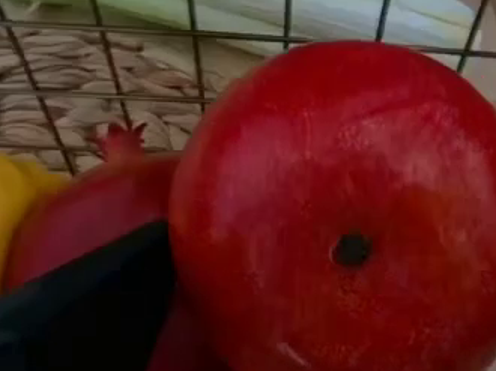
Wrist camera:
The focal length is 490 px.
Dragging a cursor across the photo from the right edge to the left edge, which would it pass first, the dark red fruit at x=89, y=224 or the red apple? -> The red apple.
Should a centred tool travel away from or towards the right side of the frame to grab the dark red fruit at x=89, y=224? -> Away from.
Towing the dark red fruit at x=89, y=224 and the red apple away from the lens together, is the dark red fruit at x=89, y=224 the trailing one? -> No.
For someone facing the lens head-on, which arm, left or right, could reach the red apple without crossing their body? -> Left.
